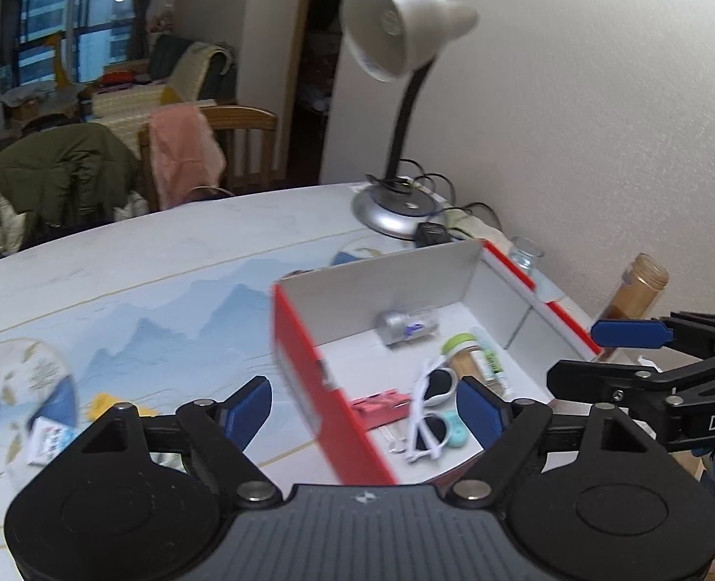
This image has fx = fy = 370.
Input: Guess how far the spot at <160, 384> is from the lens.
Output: 335 millimeters
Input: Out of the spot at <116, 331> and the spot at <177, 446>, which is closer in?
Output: the spot at <177, 446>
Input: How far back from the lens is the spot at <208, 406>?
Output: 103 millimeters
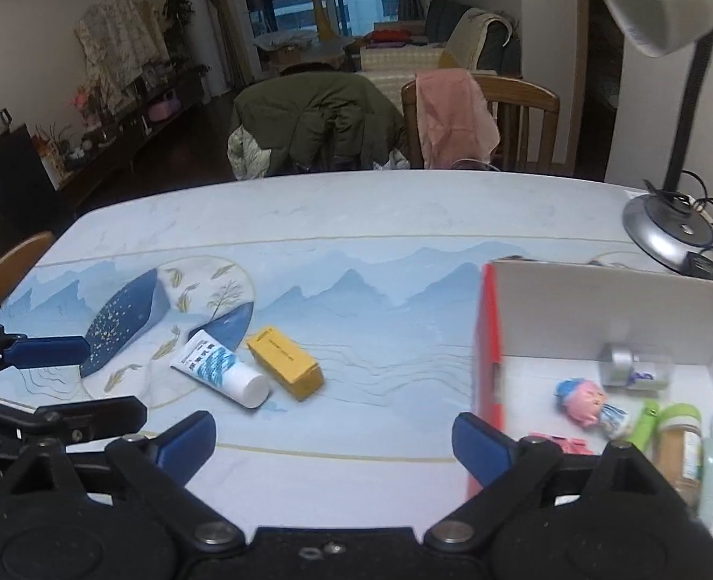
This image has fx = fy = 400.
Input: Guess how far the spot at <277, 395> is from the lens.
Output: 348 millimeters
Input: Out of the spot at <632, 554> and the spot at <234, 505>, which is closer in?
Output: the spot at <632, 554>
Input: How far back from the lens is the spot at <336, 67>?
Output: 2956 millimeters
